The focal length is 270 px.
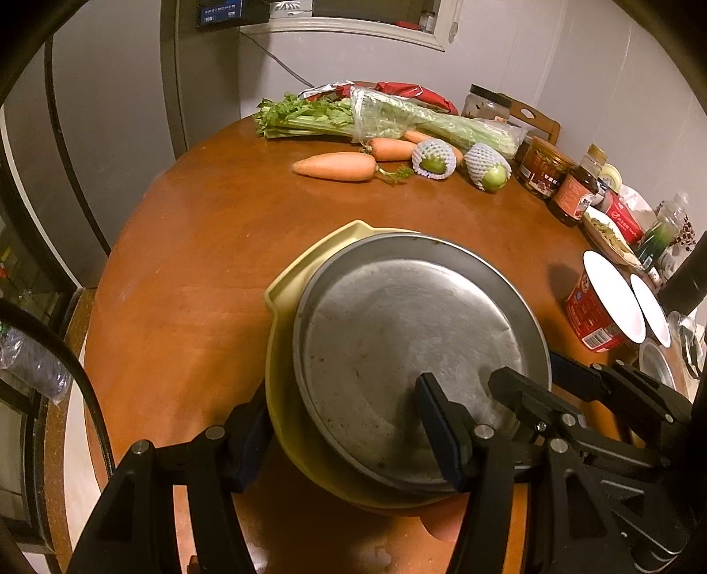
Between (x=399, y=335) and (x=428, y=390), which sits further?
(x=399, y=335)

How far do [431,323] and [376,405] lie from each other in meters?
0.057

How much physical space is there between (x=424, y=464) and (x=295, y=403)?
0.208ft

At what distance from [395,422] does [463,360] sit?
0.052m

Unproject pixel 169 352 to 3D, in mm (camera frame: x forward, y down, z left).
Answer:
(143, 28, 116)

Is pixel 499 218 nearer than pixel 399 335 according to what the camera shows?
No

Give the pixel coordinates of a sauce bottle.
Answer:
(575, 194)

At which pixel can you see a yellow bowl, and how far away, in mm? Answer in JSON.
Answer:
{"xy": [283, 292], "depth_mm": 117}

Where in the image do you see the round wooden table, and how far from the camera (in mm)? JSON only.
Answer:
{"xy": [199, 247], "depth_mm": 195}

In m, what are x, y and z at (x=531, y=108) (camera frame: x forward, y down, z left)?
(0.804, -0.954, -0.863)

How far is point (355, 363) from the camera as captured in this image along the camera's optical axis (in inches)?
4.99

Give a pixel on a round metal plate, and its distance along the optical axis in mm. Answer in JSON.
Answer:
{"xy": [407, 353], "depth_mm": 135}

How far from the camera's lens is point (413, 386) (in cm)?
12.6

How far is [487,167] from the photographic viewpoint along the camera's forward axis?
0.283 m

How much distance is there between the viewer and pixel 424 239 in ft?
0.505

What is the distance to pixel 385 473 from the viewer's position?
0.099 meters

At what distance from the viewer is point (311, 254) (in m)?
0.130

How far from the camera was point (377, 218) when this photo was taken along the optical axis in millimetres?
241

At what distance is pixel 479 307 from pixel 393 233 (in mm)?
69

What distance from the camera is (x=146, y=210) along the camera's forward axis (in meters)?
0.218
